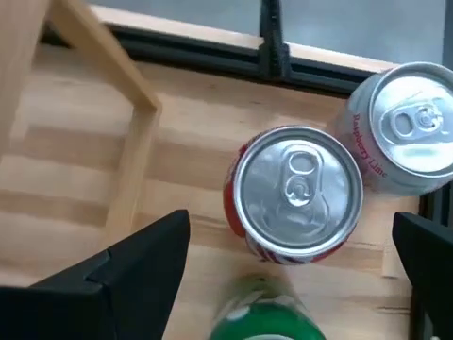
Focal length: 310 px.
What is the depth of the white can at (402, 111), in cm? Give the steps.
Actual size ≈ 6.0 cm
Opposite edges: (377, 73), (448, 181)
Size in pixels = √((448 - 377)² + (181 - 73)²) = 129 px
Distance = focal length · actual size / size in pixels = 310 · 6.0 / 129 = 14.4 cm
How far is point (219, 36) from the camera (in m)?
0.262
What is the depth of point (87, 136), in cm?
24.6
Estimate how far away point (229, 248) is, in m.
0.240
